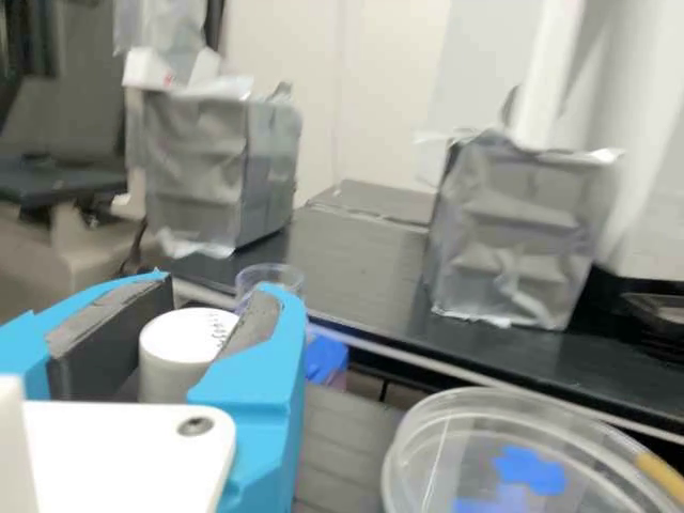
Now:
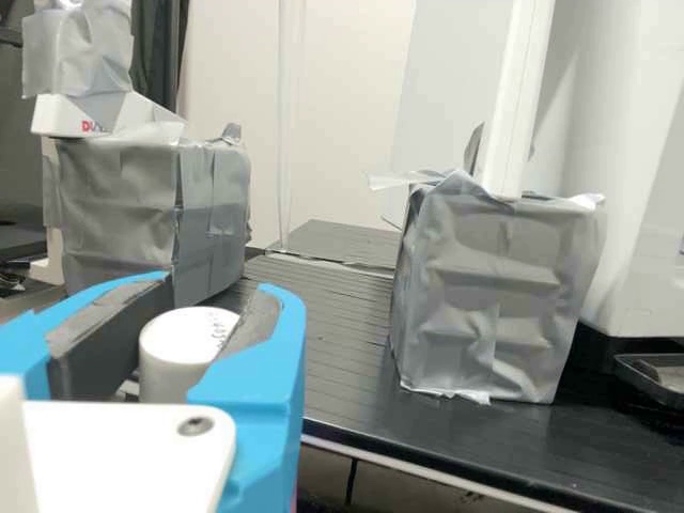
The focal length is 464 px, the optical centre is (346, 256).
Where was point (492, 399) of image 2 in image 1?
[511, 324]
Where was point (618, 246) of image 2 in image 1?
[633, 196]
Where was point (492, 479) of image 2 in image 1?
[507, 378]
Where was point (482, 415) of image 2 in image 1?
[502, 336]
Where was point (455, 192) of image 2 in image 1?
[490, 144]
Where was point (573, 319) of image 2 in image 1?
[587, 258]
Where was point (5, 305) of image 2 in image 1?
[88, 235]
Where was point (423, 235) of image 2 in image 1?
[460, 182]
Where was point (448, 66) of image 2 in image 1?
[489, 30]
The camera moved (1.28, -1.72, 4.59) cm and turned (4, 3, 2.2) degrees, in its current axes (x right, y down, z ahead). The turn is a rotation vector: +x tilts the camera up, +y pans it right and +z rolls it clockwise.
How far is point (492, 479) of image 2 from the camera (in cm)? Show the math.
In image 1: (507, 378)
Lens distortion: small
Without the rotation = (507, 378) rotated by (-4, -3, -2.2) degrees = (488, 405)
Shift in y = 405 - 479 = -74 px
Pixels from centre = 405 - 256 = 149 px
Depth = (focal length * move down - pixels from centre * move ahead) / shift = (464 * (-1.72) - 149 * 4.59) / (-74) = (-798.08 - 683.91) / (-74) = -1481.99 / (-74) = 20.0 cm
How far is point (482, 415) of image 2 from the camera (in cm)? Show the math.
In image 1: (502, 336)
Lens distortion: small
Without the rotation = (502, 336) rotated by (-4, -3, -2.2) degrees = (481, 363)
Shift in y = 363 - 415 = -52 px
Pixels from centre = 363 - 256 = 107 px
Depth = (focal length * move down - pixels from centre * move ahead) / shift = (464 * (-1.72) - 107 * 4.59) / (-52) = (-798.08 - 491.13) / (-52) = -1289.21 / (-52) = 24.8 cm
